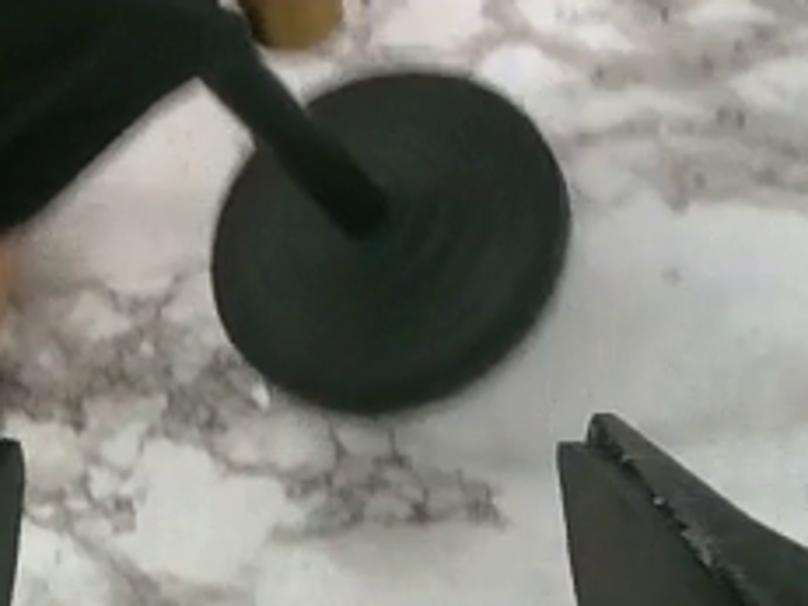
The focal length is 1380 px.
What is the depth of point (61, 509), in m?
0.444
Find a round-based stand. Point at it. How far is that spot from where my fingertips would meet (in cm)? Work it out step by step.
Where the fingertips would meet: pixel (285, 449), depth ≈ 14.9 cm
Round-based stand: pixel (372, 327), depth ≈ 40.1 cm
Ahead = object depth - fingertip depth = 40.1 - 14.9 = 25.2 cm
Right of the fingertips ≈ 1.5 cm
Down from the fingertips ≈ -0.3 cm
Total distance = √(ahead² + right² + down²) = √(25.2² + 1.5² + (-0.3)²) = 25.2 cm
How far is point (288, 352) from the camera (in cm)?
41.2
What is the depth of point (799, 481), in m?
0.345
